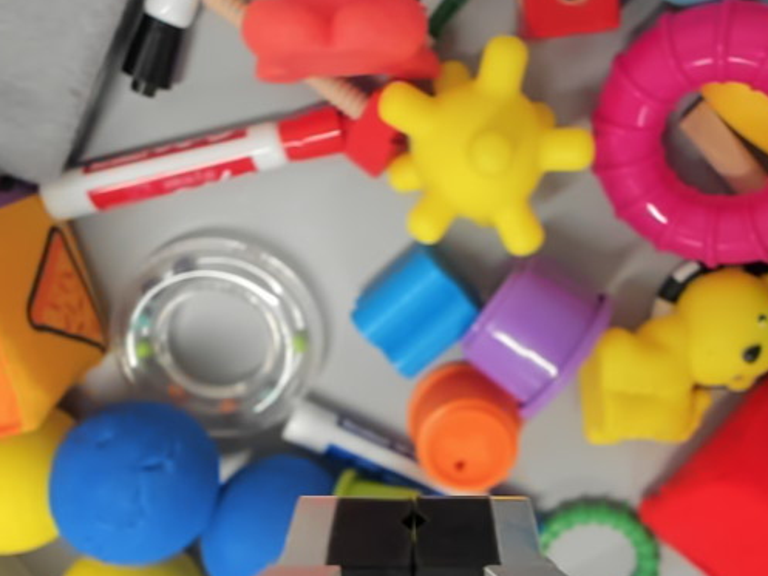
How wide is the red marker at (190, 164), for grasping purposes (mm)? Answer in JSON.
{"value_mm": 17}
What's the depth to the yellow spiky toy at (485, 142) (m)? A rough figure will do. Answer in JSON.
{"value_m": 0.26}
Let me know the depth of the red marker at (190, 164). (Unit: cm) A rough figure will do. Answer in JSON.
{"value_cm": 29}
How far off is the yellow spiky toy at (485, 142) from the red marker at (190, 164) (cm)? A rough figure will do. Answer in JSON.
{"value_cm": 11}
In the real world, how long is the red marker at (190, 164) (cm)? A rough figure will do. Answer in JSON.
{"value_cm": 12}
